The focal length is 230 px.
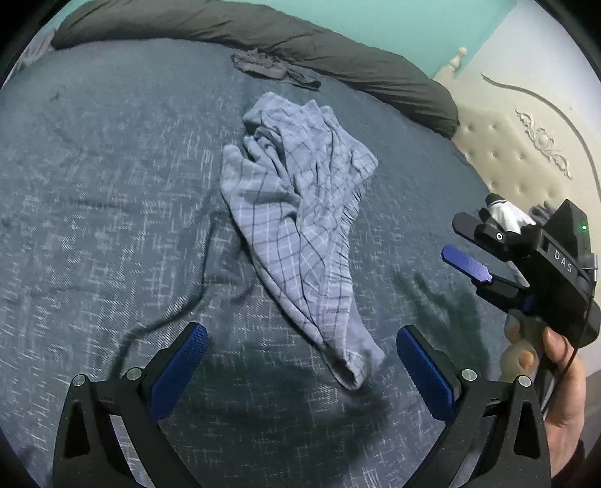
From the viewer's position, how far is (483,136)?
685 mm

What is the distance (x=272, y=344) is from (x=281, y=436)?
2.49 inches

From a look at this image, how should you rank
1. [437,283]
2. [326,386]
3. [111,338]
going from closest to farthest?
[111,338] → [326,386] → [437,283]

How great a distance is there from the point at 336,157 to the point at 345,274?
0.466 feet

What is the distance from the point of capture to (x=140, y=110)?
0.19m

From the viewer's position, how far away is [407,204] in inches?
12.94

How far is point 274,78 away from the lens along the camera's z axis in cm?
41.8

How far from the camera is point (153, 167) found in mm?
165

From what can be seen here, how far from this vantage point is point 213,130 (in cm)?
22.2

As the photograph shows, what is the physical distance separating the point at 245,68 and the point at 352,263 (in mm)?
472

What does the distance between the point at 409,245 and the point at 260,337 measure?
0.719 feet

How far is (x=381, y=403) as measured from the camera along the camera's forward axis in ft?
0.47

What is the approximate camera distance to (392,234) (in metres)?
0.27

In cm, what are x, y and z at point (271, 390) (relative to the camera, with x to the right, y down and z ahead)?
(-1.8, 8.5, 12.7)

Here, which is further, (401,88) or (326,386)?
(401,88)

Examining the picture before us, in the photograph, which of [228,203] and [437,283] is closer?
[228,203]

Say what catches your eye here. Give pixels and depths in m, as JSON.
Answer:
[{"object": "bed", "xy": [113, 225], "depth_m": 0.130}]

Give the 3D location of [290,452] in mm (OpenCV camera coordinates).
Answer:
(-6, 123, 105)
